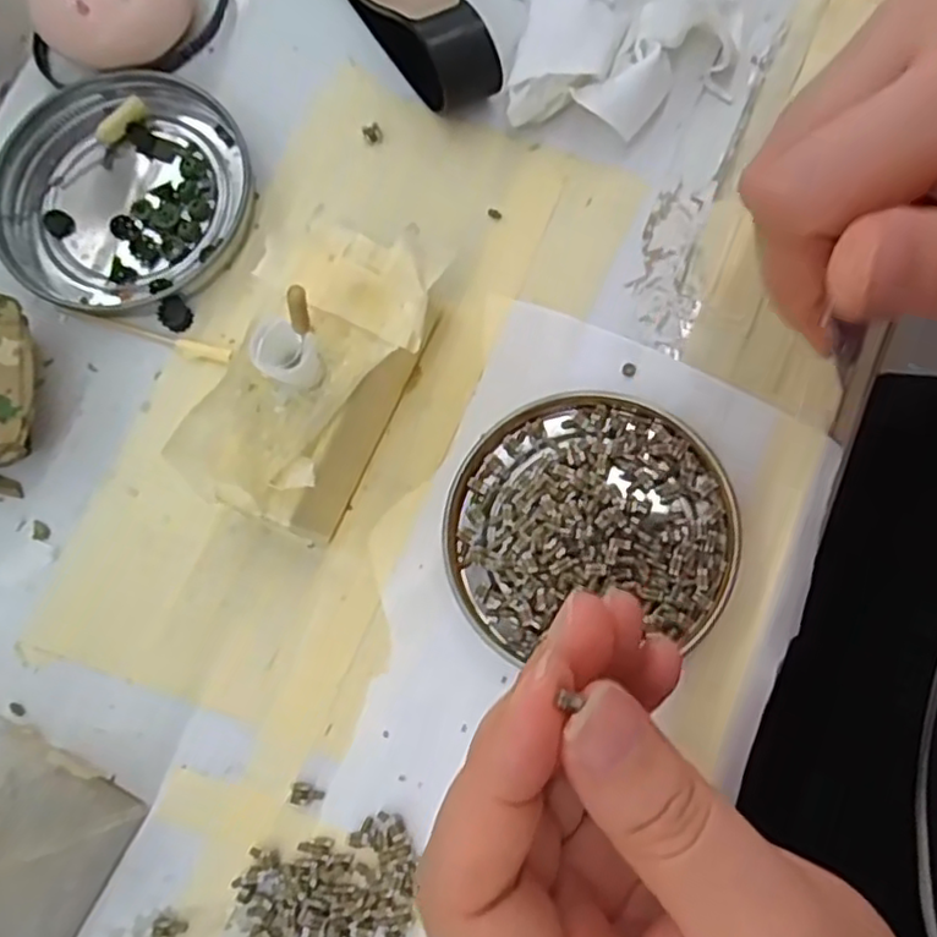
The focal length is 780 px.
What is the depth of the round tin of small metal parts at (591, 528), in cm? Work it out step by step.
Opposite edges: (443, 528), (740, 528)
Real span ≈ 8.3 cm
Span in the image = 740 - 443 = 297 px
Depth = focal length × real span / span in the image = 780 × 8.3 / 297 = 21.8 cm
